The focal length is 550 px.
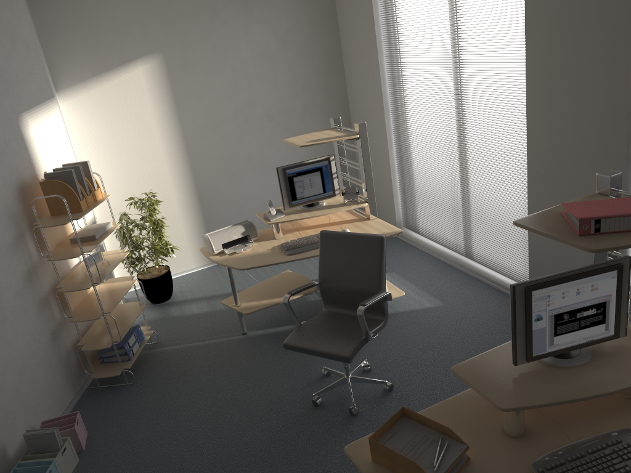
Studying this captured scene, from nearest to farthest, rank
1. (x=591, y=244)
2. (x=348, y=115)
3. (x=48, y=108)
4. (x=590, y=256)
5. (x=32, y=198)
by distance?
1. (x=591, y=244)
2. (x=590, y=256)
3. (x=32, y=198)
4. (x=48, y=108)
5. (x=348, y=115)

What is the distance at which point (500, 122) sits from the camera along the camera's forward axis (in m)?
4.25

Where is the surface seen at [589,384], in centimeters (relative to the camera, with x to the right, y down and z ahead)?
(108, 59, 216)

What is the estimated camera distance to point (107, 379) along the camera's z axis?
438 centimetres

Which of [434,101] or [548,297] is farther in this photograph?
[434,101]

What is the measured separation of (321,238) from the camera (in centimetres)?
373

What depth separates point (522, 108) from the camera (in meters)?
4.14

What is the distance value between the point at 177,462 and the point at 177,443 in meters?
0.17

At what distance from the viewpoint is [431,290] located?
16.0 ft

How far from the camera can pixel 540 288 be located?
7.02 feet

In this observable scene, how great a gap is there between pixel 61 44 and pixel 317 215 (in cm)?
289

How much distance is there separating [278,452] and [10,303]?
6.57 feet

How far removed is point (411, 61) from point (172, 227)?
300 cm

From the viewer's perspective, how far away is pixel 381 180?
6.15 metres

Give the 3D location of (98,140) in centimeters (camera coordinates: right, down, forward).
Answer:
(-213, -95, 539)

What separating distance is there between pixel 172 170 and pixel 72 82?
49.2 inches

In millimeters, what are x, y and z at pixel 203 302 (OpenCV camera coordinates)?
(-1100, 651, 5373)

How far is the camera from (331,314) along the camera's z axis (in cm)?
378

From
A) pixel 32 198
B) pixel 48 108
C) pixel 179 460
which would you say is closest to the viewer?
pixel 179 460

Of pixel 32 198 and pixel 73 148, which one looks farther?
pixel 73 148

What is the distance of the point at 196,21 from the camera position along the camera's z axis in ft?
17.9

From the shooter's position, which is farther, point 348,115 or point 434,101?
point 348,115

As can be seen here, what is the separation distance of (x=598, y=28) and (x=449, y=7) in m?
1.62
